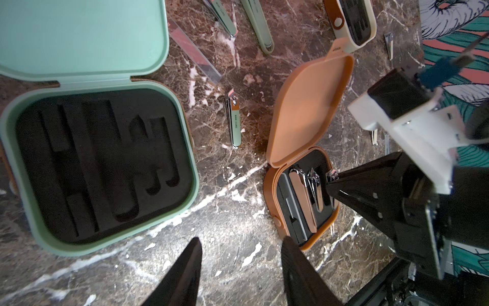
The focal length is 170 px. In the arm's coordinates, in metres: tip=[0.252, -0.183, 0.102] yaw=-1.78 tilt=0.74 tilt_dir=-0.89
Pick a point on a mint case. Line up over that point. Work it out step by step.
Mint case: pixel (185, 132)
Spot straight below the gripper: (196, 209)
Error right in the image ≈ -0.016 m
Error up in the image ≈ 0.068 m
Image right, in the arm's axes = (cos(yaw), sin(yaw)) = (cos(-1.78), sin(-1.78)) = (-0.208, -0.978)
Image up, in the arm's axes = (-sin(yaw), cos(yaw)) = (0.978, -0.208)
Move = error right × image right + error up × image up = -0.016 × (-0.208, -0.978) + 0.068 × (0.978, -0.208) = (0.070, 0.002) m
New position = tip + move = (0.252, -0.183) + (0.070, 0.002) = (0.322, -0.181) m
Length of the move = √(0.070² + 0.002²) = 0.070 m
Already lined up (within 0.02 m)? 0.070 ≥ 0.02, so no
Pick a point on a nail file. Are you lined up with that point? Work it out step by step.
Nail file: pixel (194, 58)
Spot straight below the gripper: (196, 209)
Error right in the image ≈ -0.006 m
Error up in the image ≈ 0.144 m
Image right, in the arm's axes = (cos(yaw), sin(yaw)) = (cos(-1.78), sin(-1.78)) = (-0.208, -0.978)
Image up, in the arm's axes = (-sin(yaw), cos(yaw)) = (0.978, -0.208)
Move = error right × image right + error up × image up = -0.006 × (-0.208, -0.978) + 0.144 × (0.978, -0.208) = (0.142, -0.024) m
New position = tip + move = (0.252, -0.183) + (0.142, -0.024) = (0.394, -0.207) m
Length of the move = √(0.142² + (-0.024)²) = 0.144 m
Lined up (within 0.02 m)? 0.144 ≥ 0.02, so no
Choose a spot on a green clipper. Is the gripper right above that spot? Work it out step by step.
Green clipper: pixel (234, 122)
Spot straight below the gripper: (196, 209)
Error right in the image ≈ 0.037 m
Error up in the image ≈ 0.085 m
Image right, in the arm's axes = (cos(yaw), sin(yaw)) = (cos(-1.78), sin(-1.78)) = (-0.208, -0.978)
Image up, in the arm's axes = (-sin(yaw), cos(yaw)) = (0.978, -0.208)
Move = error right × image right + error up × image up = 0.037 × (-0.208, -0.978) + 0.085 × (0.978, -0.208) = (0.075, -0.054) m
New position = tip + move = (0.252, -0.183) + (0.075, -0.054) = (0.327, -0.237) m
Length of the move = √(0.075² + (-0.054)²) = 0.092 m
Lined up (within 0.02 m)? 0.092 ≥ 0.02, so no
